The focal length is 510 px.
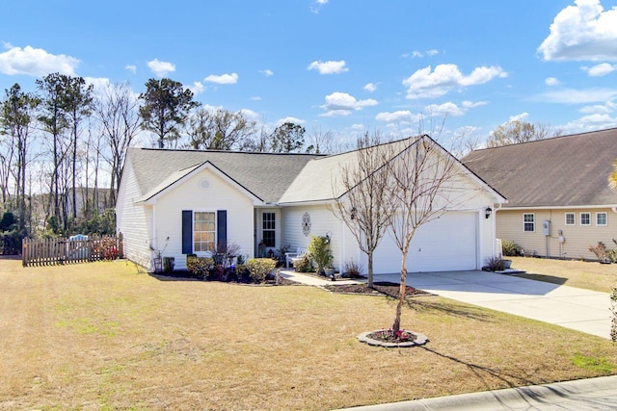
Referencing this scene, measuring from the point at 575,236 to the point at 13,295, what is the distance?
2193 centimetres

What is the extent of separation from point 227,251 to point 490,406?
13.7m

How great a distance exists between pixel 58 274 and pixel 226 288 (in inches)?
289

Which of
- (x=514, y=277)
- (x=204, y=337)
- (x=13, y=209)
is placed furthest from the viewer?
(x=13, y=209)

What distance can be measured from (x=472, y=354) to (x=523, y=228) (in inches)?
767

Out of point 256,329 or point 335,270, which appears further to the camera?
point 335,270

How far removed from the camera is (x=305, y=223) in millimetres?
20141

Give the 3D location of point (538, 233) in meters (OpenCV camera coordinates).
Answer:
(11.05, 1.34, 24.75)

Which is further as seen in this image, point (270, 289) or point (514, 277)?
point (514, 277)

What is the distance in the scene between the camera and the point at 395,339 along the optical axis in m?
8.56

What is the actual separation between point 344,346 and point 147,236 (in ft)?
43.5

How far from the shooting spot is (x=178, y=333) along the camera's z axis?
904 cm

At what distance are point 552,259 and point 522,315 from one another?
551 inches

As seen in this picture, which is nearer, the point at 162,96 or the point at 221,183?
the point at 221,183

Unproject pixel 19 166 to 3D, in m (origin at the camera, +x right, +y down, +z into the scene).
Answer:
(-20.82, -2.78, 37.12)

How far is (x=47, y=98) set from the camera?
35.2 m

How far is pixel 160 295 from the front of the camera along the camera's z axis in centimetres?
1319

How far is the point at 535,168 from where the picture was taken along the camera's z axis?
27734mm

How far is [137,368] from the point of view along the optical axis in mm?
6996

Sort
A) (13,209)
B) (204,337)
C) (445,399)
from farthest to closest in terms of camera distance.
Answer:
1. (13,209)
2. (204,337)
3. (445,399)

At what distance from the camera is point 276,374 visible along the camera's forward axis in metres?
6.78

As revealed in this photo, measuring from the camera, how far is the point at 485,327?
9656 millimetres

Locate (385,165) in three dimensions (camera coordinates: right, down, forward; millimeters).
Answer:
(2090, -1104, 14039)
